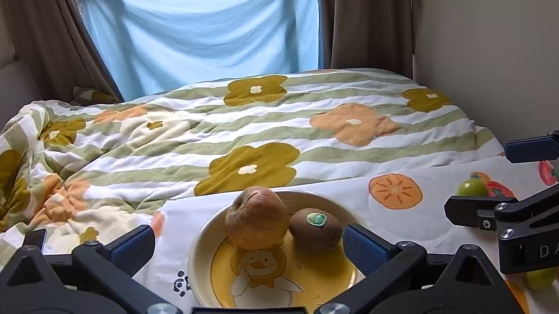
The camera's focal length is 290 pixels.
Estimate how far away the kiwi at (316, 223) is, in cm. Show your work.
Real span ≈ 4.6 cm
Endpoints: (311, 250), (319, 209)
Span in pixels = √((319 - 311)² + (250 - 209)²) = 42 px
Depth = focal length · real span / span in pixels = 290 · 4.6 / 42 = 31.8 cm
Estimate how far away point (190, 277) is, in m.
0.272
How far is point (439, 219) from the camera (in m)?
0.327
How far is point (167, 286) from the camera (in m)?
0.299
